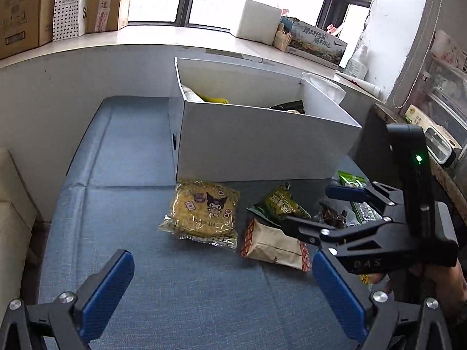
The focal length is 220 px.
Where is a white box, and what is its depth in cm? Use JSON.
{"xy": [264, 142], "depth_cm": 27.2}
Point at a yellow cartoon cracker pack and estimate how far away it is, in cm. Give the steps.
Pixel: (202, 214)
Edge pixels: (170, 205), (235, 217)
Apparent size = √((235 - 170)² + (217 - 205)²) = 66 px
True size ≈ 7.5 cm
Depth = focal length · true size / apparent size = 220 · 7.5 / 66 = 25.0 cm
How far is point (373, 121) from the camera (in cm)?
67.1
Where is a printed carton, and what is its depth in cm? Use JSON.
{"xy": [317, 40], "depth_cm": 68.3}
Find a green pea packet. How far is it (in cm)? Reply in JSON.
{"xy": [278, 207], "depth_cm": 26.1}
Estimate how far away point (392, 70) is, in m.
0.545
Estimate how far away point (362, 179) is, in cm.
39.1
